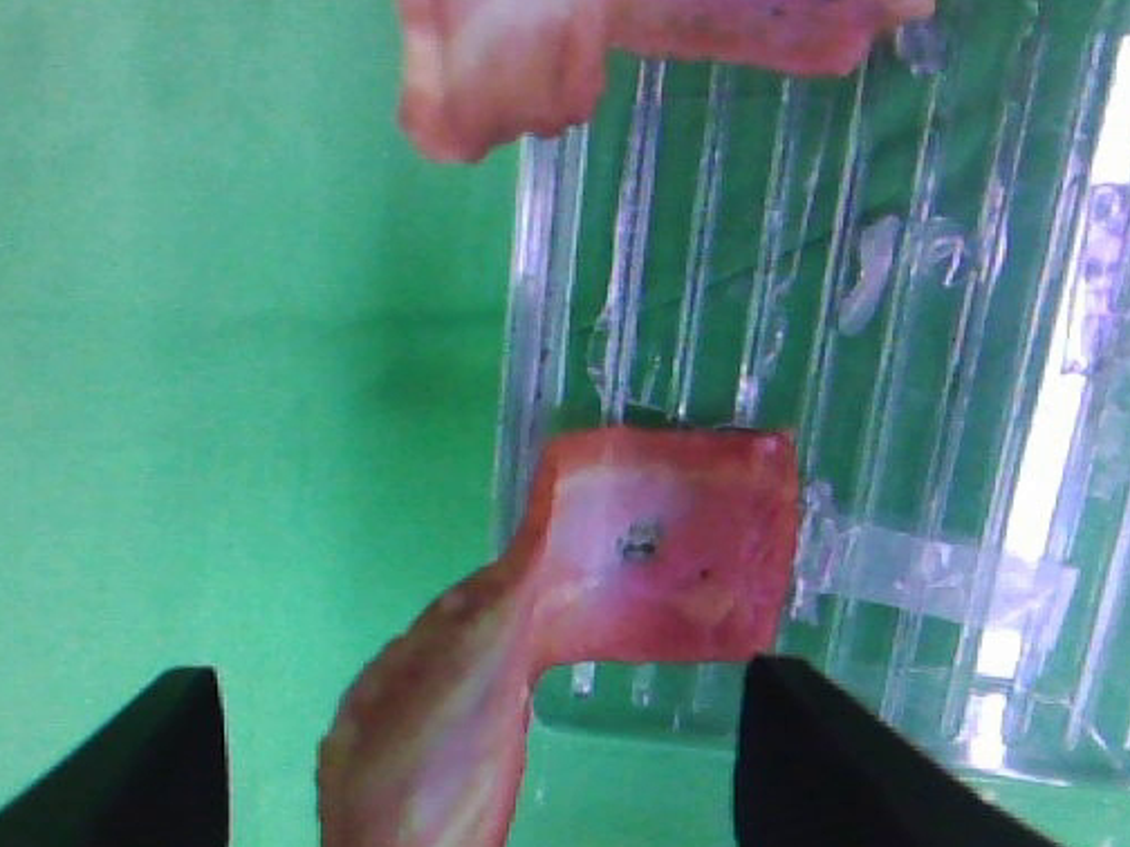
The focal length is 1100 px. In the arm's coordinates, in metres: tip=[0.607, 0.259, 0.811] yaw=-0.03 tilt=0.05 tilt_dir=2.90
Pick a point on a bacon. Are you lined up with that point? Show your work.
Bacon: at (651, 550)
Where the gripper would land: (476, 713)
Error right in the picture ≈ 0.028 m
Error up in the picture ≈ -0.010 m (measured in the arm's xy plane; from this camera angle, the point appears above the landing spot)
Picture right, in the arm's axes = (cos(yaw), sin(yaw)) = (cos(-0.03), sin(-0.03)) = (1.000, -0.030)
Picture up, in the arm's axes = (-sin(yaw), cos(yaw)) = (0.030, 1.000)
Move = error right × picture right + error up × picture up = 0.028 × (1.000, -0.030) + (-0.010) × (0.030, 1.000) = (0.028, -0.011) m
Goal = tip + move = (0.607, 0.259) + (0.028, -0.011) = (0.635, 0.248) m
Distance to move = √(0.028² + (-0.011)²) = 0.030 m
Lined up (within 0.02 m)? 0.030 ≥ 0.02, so no
